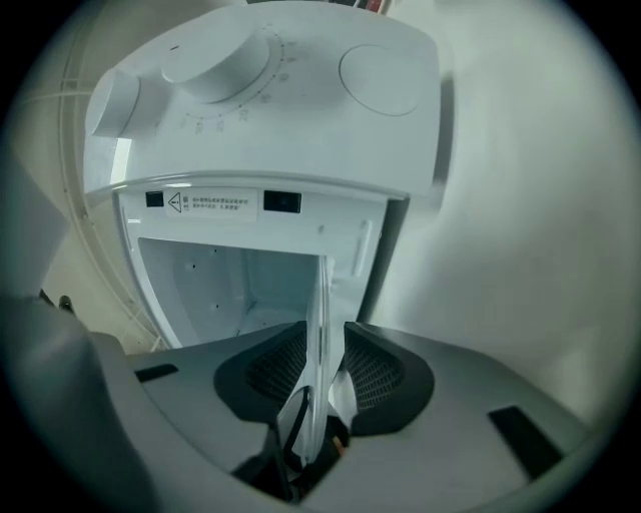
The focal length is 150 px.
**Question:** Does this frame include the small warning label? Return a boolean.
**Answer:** true

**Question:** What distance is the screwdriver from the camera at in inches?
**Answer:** I can't see the screwdriver here.

